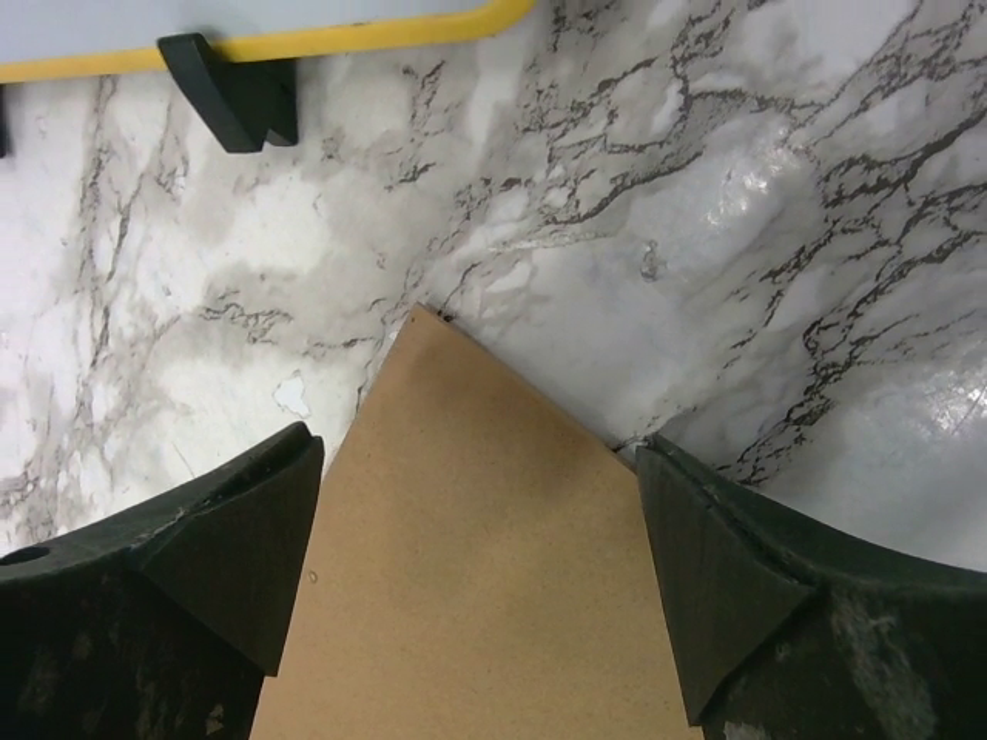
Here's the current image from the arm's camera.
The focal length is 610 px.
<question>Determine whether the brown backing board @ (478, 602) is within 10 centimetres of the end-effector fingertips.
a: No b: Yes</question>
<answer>b</answer>
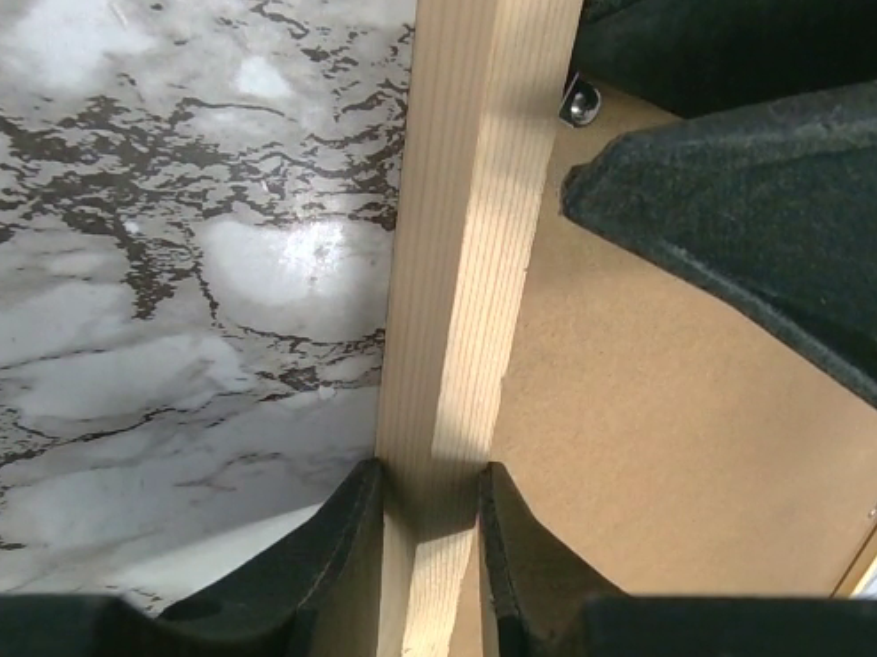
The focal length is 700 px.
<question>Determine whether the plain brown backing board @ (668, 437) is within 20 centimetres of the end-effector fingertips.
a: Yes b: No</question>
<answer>a</answer>
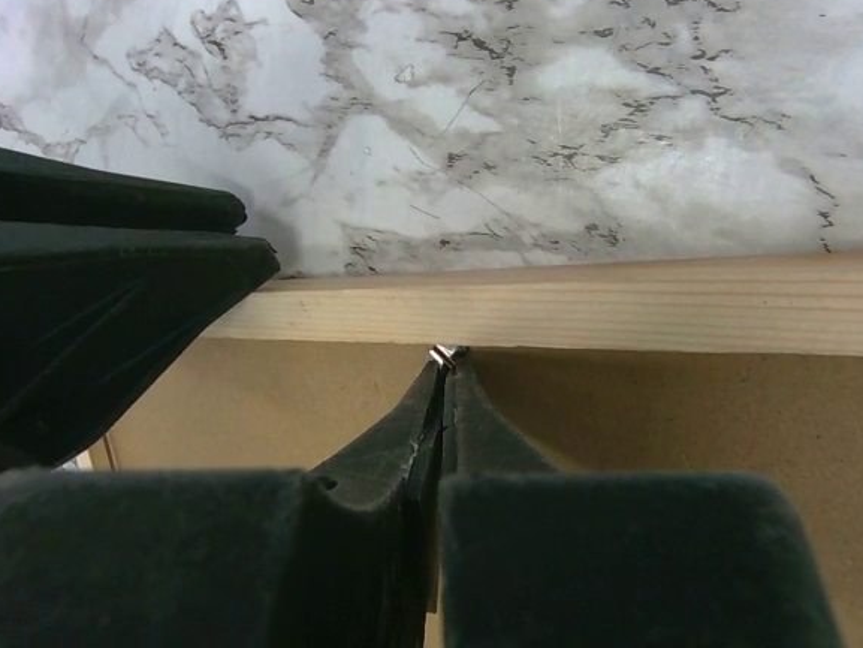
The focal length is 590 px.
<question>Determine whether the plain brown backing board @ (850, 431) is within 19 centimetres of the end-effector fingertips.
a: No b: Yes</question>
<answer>b</answer>
